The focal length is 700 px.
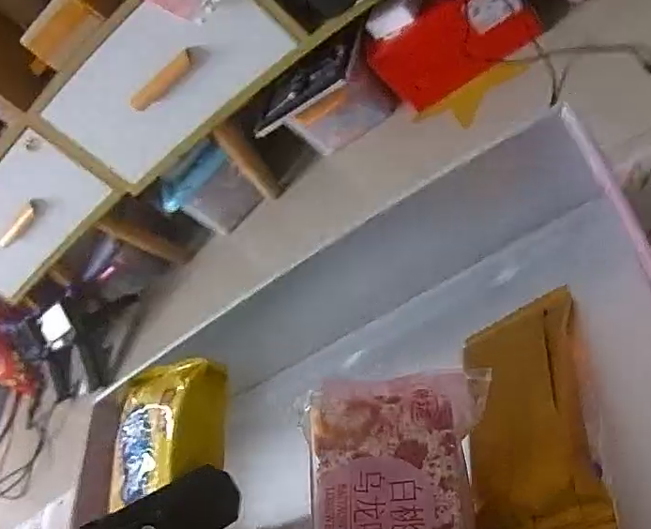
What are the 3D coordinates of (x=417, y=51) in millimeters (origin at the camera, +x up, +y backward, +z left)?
(296, -927, -120)

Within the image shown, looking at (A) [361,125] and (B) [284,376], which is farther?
(A) [361,125]

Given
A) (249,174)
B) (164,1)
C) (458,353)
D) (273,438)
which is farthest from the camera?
(249,174)

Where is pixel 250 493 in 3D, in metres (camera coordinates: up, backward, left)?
(-0.092, -0.274, 0.032)

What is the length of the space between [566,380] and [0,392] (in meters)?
1.672

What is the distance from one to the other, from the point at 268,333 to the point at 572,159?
138 mm

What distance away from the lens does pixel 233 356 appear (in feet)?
0.968

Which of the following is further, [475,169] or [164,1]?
[164,1]

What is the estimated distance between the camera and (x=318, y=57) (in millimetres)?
985

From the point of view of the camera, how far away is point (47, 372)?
4.394 ft

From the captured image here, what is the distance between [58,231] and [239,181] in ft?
1.066

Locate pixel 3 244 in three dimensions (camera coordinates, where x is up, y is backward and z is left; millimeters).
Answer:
(53, -1146, 567)

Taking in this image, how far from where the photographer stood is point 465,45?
0.917 metres

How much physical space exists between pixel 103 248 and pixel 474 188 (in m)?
1.103

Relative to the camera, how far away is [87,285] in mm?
1274

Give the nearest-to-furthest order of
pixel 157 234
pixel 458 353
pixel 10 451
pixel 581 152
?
pixel 581 152, pixel 458 353, pixel 157 234, pixel 10 451

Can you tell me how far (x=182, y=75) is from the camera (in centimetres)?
95.1

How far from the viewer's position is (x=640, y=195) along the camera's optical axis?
9.04 inches

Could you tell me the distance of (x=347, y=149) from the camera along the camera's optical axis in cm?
108.4

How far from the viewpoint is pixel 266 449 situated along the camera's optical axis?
0.281m

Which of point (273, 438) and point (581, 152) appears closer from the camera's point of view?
point (581, 152)

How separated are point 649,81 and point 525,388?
2.161ft

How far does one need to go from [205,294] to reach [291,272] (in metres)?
0.898
